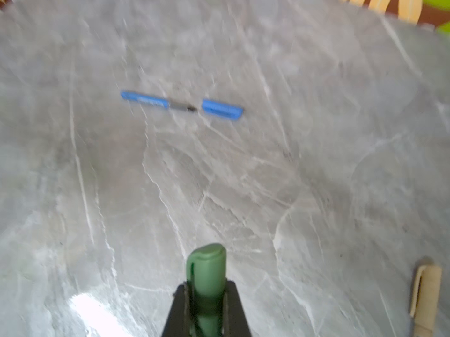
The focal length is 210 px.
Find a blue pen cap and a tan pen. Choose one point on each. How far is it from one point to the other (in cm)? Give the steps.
Blue pen cap: at (225, 110), depth ≈ 29.8 cm
Tan pen: at (427, 283), depth ≈ 21.5 cm
Gap across the image ≈ 26.7 cm
Depth gap = 29.8 - 21.5 = 8.3 cm
Straight-line distance = sqrt(gap across the image^2 + depth gap^2) = sqrt(26.7^2 + 8.3^2) = 28.0 cm
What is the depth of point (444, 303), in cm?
21.6
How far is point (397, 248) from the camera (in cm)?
23.4
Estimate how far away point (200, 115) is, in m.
0.311
